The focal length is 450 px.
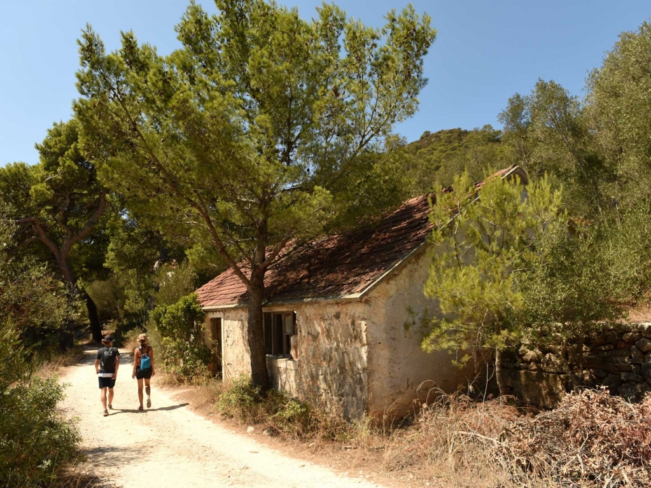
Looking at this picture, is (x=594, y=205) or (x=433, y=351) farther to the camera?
(x=594, y=205)

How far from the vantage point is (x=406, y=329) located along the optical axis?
825 centimetres

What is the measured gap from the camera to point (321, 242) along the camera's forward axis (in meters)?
12.4

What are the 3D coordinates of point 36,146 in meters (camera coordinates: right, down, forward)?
(-14.29, -4.85, 22.10)

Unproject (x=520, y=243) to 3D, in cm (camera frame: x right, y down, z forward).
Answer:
(299, -1, 684)

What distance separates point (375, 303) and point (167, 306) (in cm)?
882

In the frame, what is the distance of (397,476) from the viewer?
20.3 ft

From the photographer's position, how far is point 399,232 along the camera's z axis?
996 centimetres

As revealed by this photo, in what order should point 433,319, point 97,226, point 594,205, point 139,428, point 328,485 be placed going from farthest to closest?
point 97,226, point 594,205, point 139,428, point 433,319, point 328,485

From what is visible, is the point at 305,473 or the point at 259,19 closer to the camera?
the point at 305,473

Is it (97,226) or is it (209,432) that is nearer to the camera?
(209,432)

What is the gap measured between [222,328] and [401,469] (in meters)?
7.66

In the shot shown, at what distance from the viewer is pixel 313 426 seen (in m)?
8.33

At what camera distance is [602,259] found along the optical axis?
6639mm

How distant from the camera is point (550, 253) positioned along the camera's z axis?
6.39 m

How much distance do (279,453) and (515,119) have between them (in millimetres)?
24350

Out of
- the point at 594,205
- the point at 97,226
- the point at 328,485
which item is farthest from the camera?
the point at 97,226

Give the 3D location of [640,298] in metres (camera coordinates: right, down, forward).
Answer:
(6.32, 1.10, 8.92)

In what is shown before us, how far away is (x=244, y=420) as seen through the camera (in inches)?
362

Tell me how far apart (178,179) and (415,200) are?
6.30m

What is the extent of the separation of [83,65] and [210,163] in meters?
2.76

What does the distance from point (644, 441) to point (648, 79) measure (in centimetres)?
1077

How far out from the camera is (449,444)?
6289 mm
